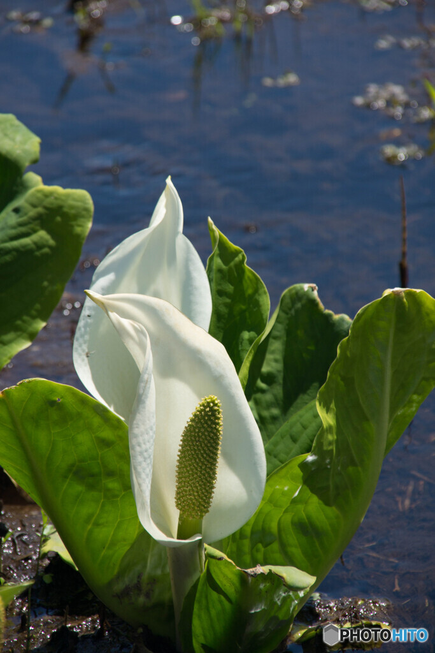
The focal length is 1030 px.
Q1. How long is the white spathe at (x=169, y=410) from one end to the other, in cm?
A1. 11.2

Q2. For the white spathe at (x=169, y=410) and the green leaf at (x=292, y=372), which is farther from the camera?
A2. green leaf

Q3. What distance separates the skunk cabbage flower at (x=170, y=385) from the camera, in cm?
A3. 46.3

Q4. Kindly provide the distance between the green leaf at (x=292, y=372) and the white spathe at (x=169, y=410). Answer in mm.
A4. 104

